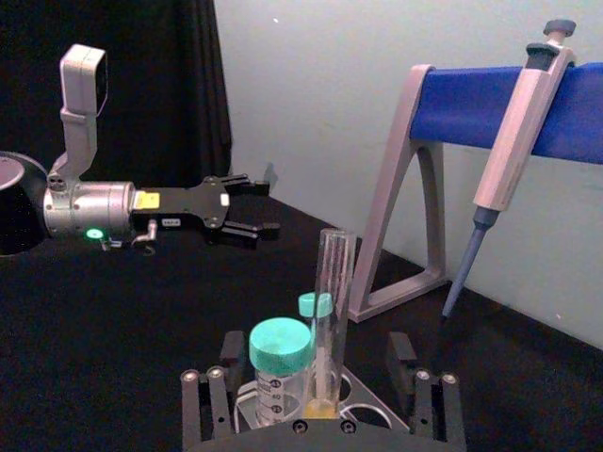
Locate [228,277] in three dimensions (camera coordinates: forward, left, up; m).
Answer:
(0.512, 0.098, -0.070)

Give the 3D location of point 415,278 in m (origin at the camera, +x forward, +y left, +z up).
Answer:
(0.486, -0.152, -0.068)

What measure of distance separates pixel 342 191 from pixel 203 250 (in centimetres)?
26.3

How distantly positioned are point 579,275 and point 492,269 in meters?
0.094

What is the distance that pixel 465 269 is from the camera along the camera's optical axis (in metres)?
0.301

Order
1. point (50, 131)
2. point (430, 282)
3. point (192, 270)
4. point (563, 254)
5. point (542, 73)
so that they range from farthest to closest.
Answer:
point (50, 131)
point (192, 270)
point (430, 282)
point (563, 254)
point (542, 73)

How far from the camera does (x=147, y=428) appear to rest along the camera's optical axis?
28.3cm

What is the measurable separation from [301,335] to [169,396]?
0.594ft

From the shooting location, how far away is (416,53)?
485mm

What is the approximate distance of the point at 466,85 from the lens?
32.7 cm

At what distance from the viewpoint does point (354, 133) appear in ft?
2.017

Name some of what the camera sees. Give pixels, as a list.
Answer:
- tube (331,301)

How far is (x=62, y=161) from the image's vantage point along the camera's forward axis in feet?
1.078

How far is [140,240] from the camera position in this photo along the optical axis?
0.355 metres

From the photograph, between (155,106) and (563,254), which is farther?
(155,106)

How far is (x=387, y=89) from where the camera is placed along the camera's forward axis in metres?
0.538

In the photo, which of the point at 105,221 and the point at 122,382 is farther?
the point at 105,221

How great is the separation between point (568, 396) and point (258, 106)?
75.1cm
